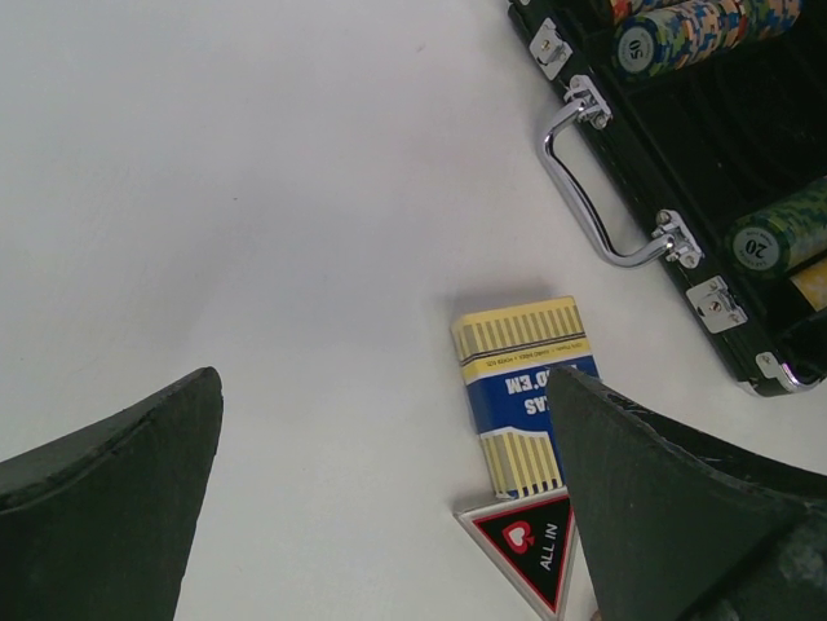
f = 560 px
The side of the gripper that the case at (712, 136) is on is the right.
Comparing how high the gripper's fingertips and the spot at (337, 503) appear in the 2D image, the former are higher.
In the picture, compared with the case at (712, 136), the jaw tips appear lower.
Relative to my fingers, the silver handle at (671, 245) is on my right.
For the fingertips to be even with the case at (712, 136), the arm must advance 25 centimetres.
